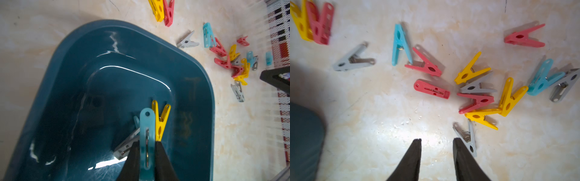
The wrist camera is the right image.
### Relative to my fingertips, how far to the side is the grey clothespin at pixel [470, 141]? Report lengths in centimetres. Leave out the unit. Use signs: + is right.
5.1

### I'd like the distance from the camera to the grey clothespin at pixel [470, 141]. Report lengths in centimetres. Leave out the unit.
16.5

